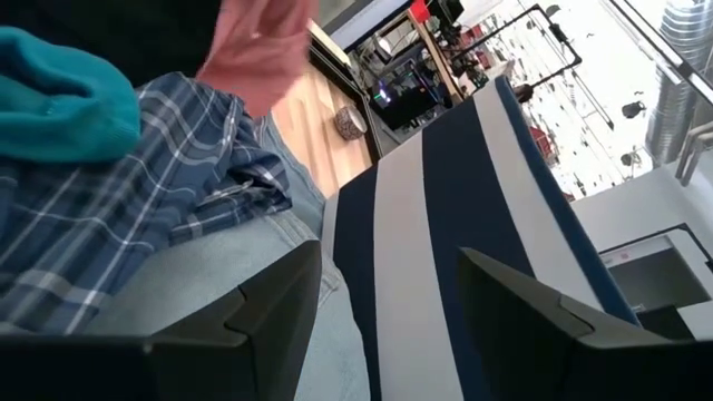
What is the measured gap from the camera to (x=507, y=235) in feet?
0.77

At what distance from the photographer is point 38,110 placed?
0.441ft

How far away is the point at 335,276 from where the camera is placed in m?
0.26

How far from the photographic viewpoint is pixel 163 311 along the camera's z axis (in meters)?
0.16

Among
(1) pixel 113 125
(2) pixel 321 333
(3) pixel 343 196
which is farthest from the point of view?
(3) pixel 343 196

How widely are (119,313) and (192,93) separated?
5.39 inches

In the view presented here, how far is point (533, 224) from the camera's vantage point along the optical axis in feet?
0.74

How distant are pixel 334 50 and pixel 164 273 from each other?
2.443 feet

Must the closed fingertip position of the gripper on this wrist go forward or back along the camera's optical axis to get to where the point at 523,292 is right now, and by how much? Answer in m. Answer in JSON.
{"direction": "back", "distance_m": 0.036}

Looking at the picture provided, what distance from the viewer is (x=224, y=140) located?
0.733ft

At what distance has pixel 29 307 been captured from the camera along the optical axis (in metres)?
0.12

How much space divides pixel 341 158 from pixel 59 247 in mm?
497

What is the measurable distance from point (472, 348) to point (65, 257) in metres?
0.21

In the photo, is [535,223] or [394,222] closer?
[535,223]

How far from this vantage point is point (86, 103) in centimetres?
14.0

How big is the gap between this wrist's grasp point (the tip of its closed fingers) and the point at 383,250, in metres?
0.22

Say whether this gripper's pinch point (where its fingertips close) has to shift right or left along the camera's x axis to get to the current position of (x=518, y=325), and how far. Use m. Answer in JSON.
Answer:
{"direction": "right", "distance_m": 0.023}

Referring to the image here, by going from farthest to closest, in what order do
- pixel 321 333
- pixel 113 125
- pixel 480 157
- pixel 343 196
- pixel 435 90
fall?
pixel 435 90 > pixel 343 196 > pixel 480 157 > pixel 321 333 > pixel 113 125

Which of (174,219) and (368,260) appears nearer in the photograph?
(174,219)

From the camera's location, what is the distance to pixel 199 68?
31.4 centimetres

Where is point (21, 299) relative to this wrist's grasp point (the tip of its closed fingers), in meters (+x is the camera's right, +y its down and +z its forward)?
(-0.118, 0.013, 0.007)

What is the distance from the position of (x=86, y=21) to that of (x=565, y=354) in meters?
0.32

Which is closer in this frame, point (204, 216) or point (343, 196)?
point (204, 216)

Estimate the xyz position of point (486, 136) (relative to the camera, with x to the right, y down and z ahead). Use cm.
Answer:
(11.4, -5.6, 31.1)

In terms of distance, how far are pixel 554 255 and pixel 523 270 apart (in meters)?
0.02

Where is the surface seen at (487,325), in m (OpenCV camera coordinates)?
(0.032, 0.030, 0.087)

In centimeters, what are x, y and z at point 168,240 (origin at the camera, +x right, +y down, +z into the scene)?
(-9.5, 2.0, 18.5)
